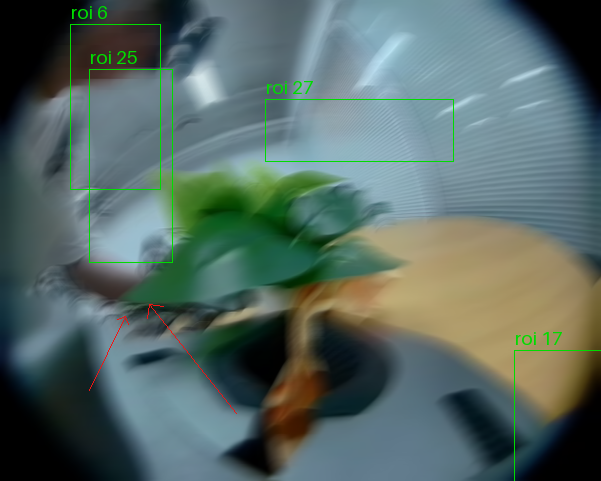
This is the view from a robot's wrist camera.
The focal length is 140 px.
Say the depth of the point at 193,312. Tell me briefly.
Somewhere near 6.2 inches.
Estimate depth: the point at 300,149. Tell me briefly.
I'd say 90.1 inches.
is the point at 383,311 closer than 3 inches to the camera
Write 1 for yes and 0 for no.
0
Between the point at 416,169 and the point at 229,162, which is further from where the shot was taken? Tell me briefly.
The point at 229,162 is the more distant one.
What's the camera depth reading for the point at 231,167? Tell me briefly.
Roughly 98.9 inches from the viewpoint.
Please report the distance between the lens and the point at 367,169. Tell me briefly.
Depth: 39.8 inches.
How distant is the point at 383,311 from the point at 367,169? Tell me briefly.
About 45.4 inches.
